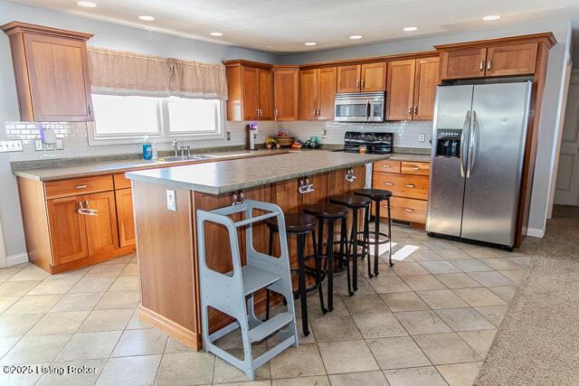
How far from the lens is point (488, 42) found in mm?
3951

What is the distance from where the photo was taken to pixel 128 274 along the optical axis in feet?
11.4

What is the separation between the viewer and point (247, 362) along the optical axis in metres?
2.06

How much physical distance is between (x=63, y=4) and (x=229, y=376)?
3.56m

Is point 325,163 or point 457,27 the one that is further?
point 457,27

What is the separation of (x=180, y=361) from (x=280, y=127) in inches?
193

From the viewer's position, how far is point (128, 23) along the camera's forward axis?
4234 mm

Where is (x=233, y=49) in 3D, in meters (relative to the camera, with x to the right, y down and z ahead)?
(-0.83, -2.14, 5.64)

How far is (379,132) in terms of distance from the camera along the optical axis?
18.3ft

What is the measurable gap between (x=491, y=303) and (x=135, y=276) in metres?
3.00

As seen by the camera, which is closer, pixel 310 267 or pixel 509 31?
pixel 310 267

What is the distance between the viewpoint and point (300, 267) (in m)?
2.40

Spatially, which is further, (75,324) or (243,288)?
(75,324)

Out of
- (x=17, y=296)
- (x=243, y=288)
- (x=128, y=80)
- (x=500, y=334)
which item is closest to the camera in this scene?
(x=243, y=288)

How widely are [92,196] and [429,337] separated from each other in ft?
10.2

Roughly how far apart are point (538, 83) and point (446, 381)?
3.25 meters

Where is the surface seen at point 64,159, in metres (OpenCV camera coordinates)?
(-2.34, -0.35, 3.95)

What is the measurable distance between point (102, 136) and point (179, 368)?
10.1 feet

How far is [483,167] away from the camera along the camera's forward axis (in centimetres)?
400

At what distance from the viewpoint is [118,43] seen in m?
4.28

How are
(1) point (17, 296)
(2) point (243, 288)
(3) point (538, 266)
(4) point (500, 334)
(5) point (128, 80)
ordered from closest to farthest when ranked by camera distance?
(2) point (243, 288), (4) point (500, 334), (1) point (17, 296), (3) point (538, 266), (5) point (128, 80)

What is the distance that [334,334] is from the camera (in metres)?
2.48

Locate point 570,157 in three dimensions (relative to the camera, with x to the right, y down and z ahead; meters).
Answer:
(4.44, -0.56, 6.00)
